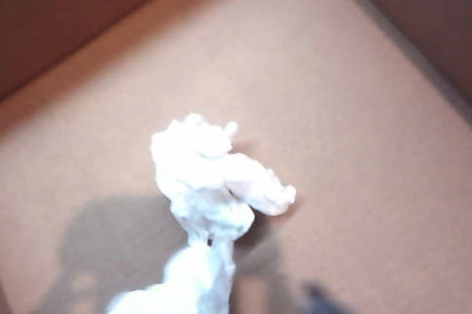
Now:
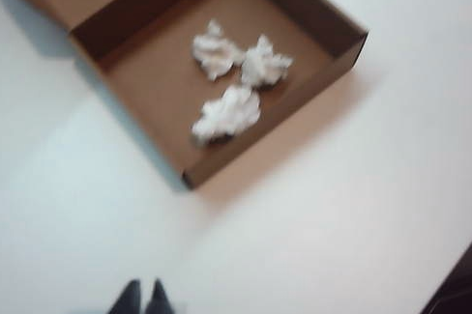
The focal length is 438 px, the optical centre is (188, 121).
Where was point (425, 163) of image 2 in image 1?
out of view
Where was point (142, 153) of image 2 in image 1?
out of view
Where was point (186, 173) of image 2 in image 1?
out of view
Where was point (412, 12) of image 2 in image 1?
out of view
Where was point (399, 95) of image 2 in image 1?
out of view
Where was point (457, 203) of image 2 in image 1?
out of view
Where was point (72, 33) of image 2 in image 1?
out of view
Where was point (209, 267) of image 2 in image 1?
out of view
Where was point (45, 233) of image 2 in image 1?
out of view
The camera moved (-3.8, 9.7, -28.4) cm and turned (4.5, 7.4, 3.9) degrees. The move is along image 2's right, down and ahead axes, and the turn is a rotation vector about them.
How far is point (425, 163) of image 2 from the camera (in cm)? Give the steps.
Same point in image 1: out of view, so can't triangulate
Depth by eye ≈ 39.3 cm
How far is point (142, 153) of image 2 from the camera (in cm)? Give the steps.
Same point in image 1: out of view, so can't triangulate
Depth by eye ≈ 43.5 cm
